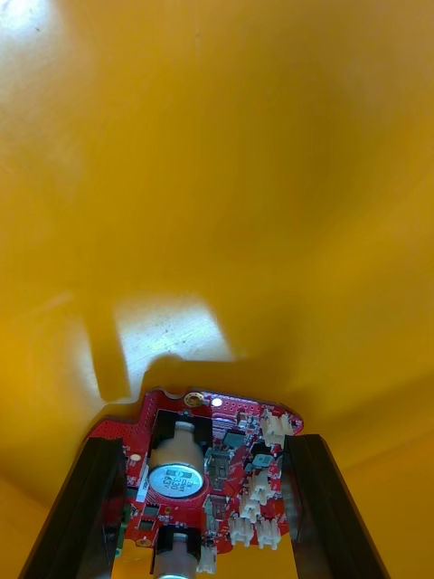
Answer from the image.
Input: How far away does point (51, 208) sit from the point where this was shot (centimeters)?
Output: 8.1 cm
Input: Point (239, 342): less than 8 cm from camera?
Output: no
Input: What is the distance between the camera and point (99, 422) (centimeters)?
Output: 11.2 cm
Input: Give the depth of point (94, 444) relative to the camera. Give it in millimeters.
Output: 94 mm
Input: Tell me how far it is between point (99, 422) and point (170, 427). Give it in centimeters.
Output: 2.4 cm
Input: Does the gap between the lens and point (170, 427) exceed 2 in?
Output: yes
